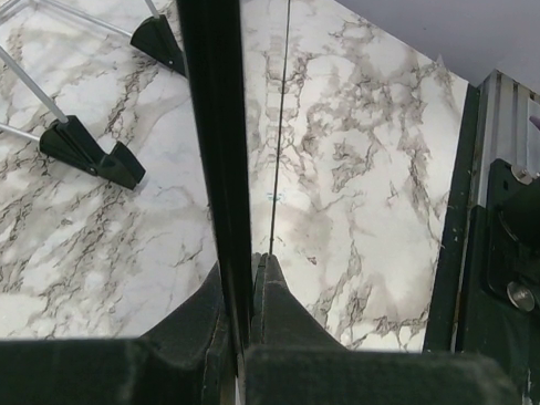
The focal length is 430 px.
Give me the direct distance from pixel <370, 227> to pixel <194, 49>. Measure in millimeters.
about 356 mm

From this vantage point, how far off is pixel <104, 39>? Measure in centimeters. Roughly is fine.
about 41 cm

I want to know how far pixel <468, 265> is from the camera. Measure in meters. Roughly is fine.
about 0.41 m

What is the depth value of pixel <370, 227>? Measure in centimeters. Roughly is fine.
about 39 cm

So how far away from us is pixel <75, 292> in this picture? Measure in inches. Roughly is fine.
about 11 in

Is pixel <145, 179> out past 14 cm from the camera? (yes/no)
yes

